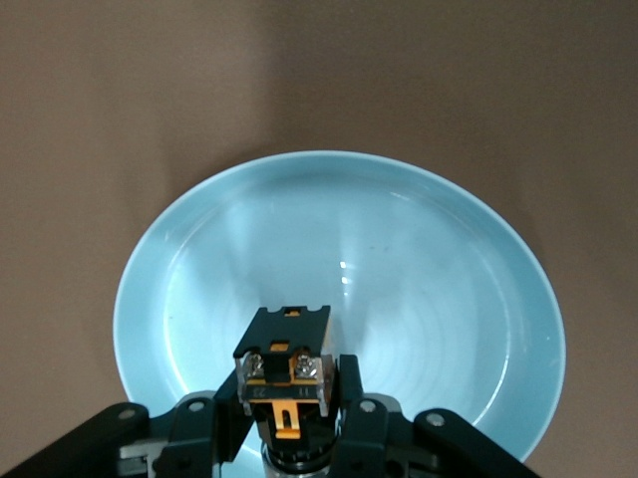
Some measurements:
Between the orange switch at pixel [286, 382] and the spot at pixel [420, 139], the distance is 10 cm.
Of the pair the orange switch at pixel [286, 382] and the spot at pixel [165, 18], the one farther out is the spot at pixel [165, 18].
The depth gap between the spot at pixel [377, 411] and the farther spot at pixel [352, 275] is 4 cm.
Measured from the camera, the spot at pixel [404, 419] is 12 cm away.
